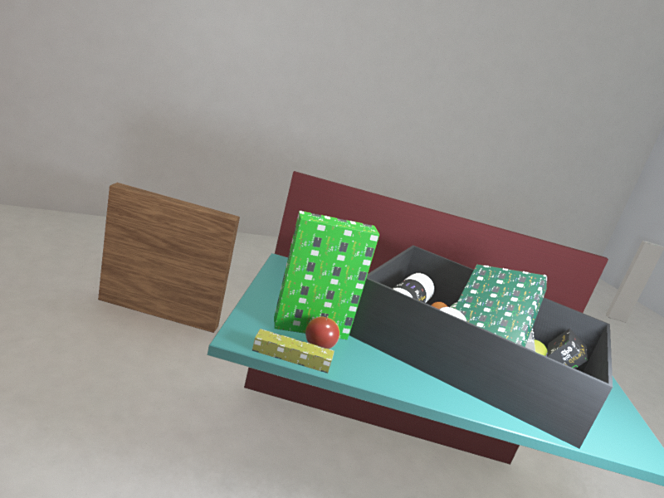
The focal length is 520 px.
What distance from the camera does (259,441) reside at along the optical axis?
185.7cm

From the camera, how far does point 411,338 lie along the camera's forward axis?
127.8 centimetres

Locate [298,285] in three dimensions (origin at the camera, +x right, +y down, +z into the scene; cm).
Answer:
(-8.2, 9.0, 125.7)

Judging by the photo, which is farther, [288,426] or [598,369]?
[288,426]

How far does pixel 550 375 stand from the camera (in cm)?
114.2

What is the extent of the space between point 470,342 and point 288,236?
86.1 cm

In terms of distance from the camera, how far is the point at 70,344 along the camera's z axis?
2.093 m

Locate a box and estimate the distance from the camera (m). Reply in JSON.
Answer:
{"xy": [293, 350], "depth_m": 1.167}

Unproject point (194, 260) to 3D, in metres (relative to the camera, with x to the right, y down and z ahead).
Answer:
(-0.616, 0.050, 2.309)

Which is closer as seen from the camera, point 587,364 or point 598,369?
point 598,369

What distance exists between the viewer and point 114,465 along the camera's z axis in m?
1.608

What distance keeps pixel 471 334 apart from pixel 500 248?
67.6 centimetres

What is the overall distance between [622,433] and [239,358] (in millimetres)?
939

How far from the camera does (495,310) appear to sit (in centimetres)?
132.6

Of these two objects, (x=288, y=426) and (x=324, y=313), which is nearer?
(x=324, y=313)

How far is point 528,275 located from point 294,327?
64.3 cm

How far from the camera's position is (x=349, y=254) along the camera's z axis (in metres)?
1.242

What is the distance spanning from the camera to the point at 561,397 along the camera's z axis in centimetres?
114.1
